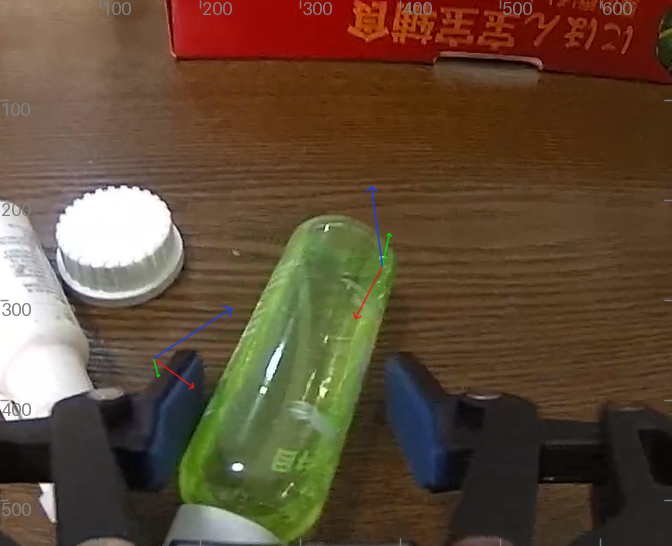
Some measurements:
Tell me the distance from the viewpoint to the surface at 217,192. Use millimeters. 232 millimeters
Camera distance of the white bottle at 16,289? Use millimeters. 156 millimeters
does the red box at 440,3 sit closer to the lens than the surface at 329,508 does no
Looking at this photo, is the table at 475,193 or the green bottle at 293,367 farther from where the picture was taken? the table
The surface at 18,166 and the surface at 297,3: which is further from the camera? the surface at 297,3
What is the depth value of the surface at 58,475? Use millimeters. 76 millimeters
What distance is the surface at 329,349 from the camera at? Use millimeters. 140 millimeters
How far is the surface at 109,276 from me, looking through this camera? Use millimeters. 182 millimeters
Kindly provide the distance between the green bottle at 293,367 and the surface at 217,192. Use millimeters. 113 millimeters
